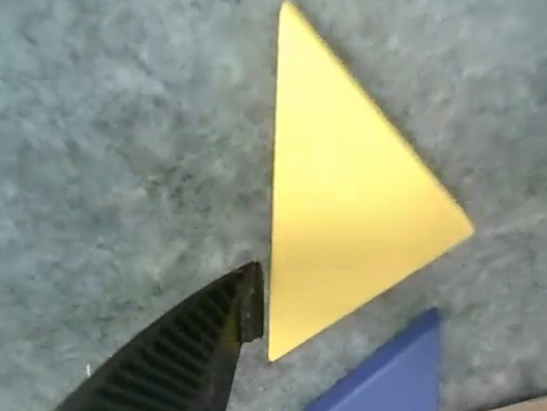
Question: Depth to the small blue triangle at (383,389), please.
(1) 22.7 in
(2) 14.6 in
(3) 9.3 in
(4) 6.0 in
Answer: 4

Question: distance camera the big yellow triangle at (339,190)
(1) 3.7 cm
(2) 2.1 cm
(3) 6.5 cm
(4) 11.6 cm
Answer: 4

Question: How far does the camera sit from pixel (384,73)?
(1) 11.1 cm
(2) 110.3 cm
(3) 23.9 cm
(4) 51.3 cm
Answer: 1

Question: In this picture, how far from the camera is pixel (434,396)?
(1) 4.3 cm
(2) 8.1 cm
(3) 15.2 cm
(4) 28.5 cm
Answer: 3

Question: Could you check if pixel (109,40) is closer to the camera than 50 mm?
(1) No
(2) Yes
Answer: 1

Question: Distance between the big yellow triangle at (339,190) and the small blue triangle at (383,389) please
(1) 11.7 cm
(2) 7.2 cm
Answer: 2

